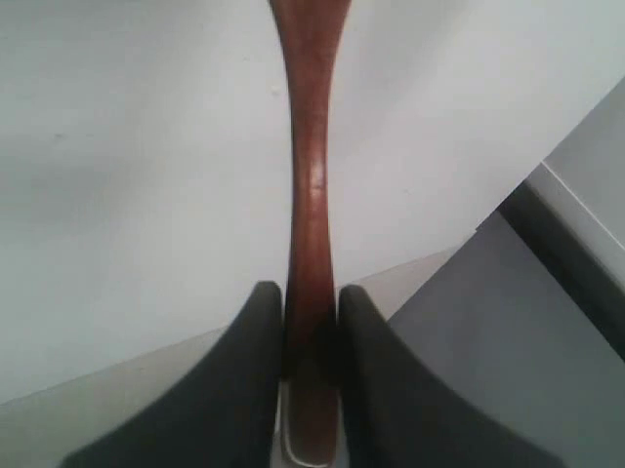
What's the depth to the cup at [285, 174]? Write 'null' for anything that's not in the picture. null
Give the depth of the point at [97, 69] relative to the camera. The camera is 8.3 inches from the point at [97, 69].
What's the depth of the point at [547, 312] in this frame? About 40.9 inches from the camera.
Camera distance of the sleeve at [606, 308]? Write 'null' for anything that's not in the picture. null
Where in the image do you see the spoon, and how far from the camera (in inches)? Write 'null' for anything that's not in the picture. [311, 194], 4.4 inches
